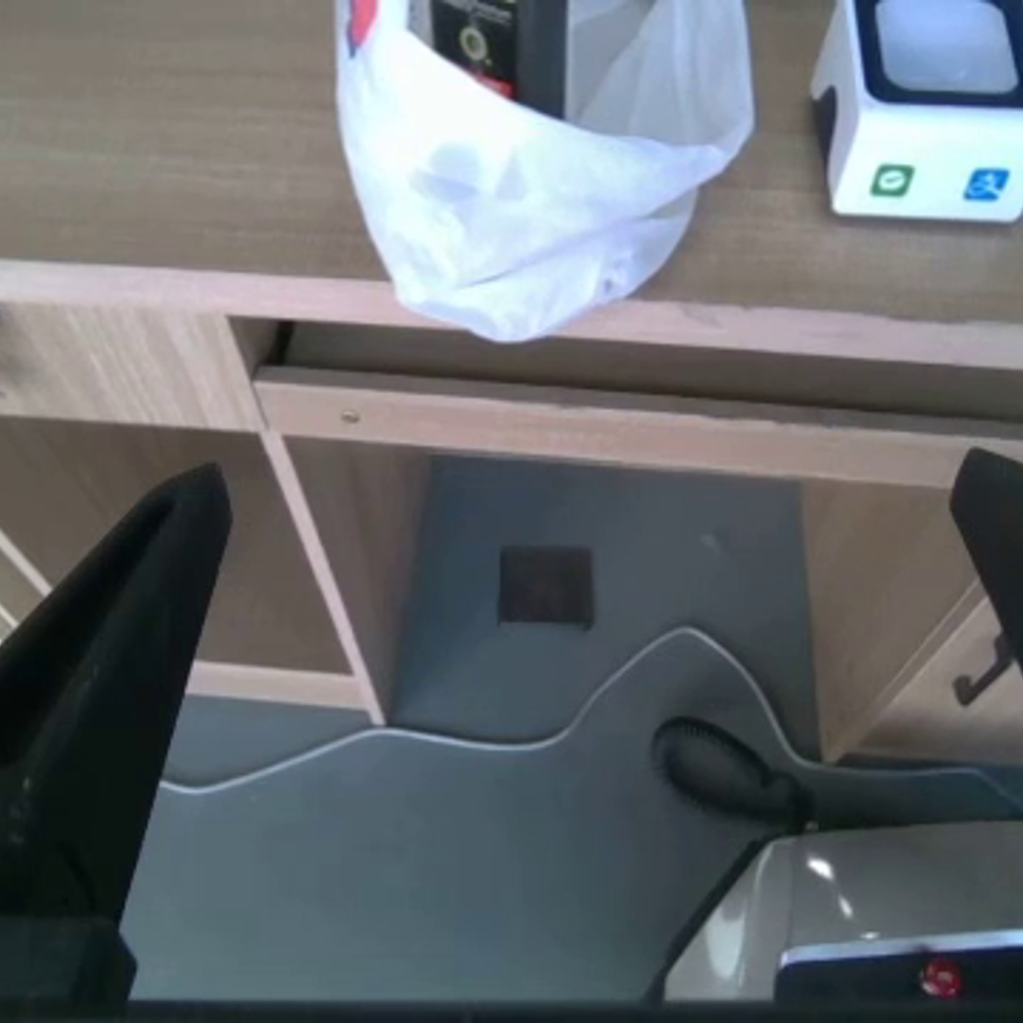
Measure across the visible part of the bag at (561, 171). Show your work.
Real span ~ 17.2 cm
Edges: (350, 171), (720, 171)
Apparent span = 720 - 350 = 370 px
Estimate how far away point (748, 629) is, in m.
1.13
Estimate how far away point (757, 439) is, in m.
0.55
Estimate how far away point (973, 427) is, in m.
0.54
